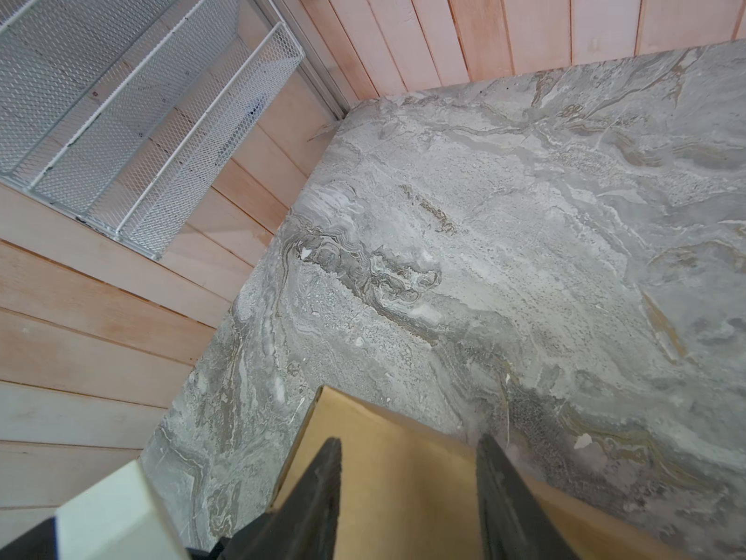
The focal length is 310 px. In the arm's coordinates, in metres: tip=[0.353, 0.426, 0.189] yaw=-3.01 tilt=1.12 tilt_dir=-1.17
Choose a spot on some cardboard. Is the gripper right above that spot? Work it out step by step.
Cardboard: pixel (409, 510)
Where the gripper would land: (430, 457)
Gap right in the picture ≈ -0.010 m
Gap up in the picture ≈ -0.015 m
Picture right, in the arm's axes = (cos(yaw), sin(yaw)) = (cos(-3.01), sin(-3.01)) = (-0.991, -0.131)
Picture up, in the arm's axes = (-sin(yaw), cos(yaw)) = (0.131, -0.991)
Move = gap right × picture right + gap up × picture up = -0.010 × (-0.991, -0.131) + (-0.015) × (0.131, -0.991) = (0.008, 0.016) m
New position = tip + move = (0.353, 0.426) + (0.008, 0.016) = (0.361, 0.442) m
Length of the move = √(0.008² + 0.016²) = 0.018 m
Lined up (within 0.02 m)? 0.018 < 0.02, so yes
